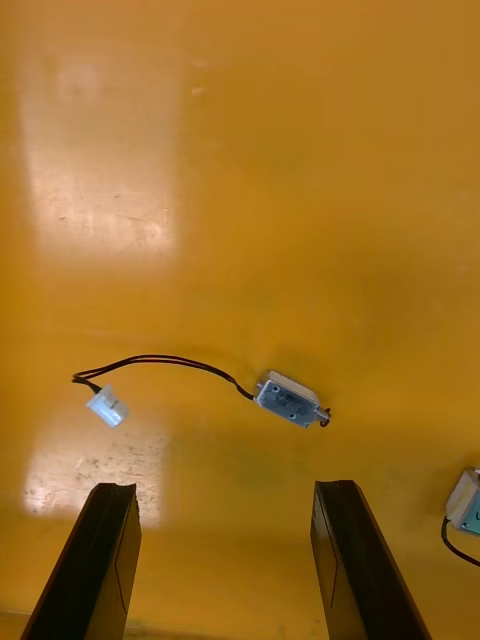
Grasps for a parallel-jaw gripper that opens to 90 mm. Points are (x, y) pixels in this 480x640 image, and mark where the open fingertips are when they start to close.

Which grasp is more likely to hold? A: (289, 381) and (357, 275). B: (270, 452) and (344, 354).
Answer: B

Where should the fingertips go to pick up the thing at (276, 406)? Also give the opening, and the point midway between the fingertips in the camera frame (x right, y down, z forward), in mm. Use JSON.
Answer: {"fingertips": [[269, 434], [317, 356]], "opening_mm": 34, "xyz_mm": [22, 31, 140]}

